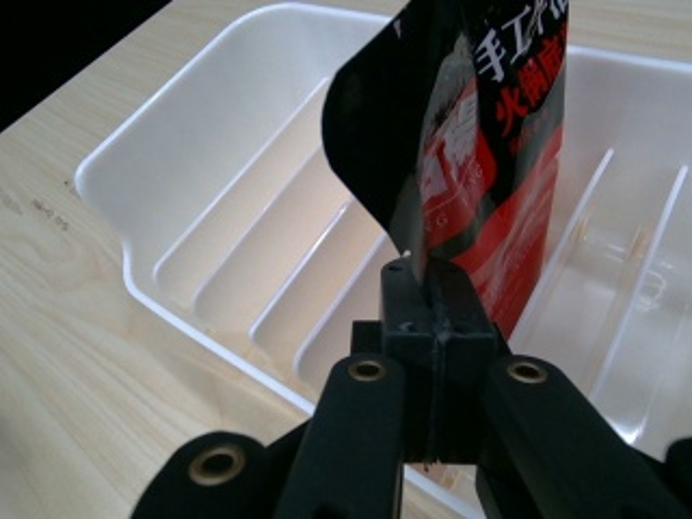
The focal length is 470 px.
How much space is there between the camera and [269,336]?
168 mm

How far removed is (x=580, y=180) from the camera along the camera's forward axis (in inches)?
7.21

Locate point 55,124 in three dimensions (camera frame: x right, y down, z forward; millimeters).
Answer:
(-235, -110, 391)

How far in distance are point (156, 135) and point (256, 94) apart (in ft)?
0.178

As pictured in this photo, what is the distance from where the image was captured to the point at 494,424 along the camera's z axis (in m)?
0.067

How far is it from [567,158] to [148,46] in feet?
1.269

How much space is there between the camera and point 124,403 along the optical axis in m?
0.233

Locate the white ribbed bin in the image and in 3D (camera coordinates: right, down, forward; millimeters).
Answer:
(182,163), at (-74, -44, 217)

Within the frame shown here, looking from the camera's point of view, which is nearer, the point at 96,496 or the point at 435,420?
the point at 435,420

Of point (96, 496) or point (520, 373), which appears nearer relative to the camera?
point (520, 373)

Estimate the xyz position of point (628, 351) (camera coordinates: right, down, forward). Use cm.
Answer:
(11.2, 3.7, 18.0)

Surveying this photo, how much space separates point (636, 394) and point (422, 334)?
0.140 m

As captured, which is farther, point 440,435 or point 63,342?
point 63,342

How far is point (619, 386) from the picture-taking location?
0.573ft

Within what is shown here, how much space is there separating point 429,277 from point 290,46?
6.84 inches

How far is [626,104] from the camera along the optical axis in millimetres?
153

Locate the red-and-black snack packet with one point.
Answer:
[476,141]

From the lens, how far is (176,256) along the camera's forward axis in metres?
0.193

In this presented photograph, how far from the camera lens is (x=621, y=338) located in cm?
18.3
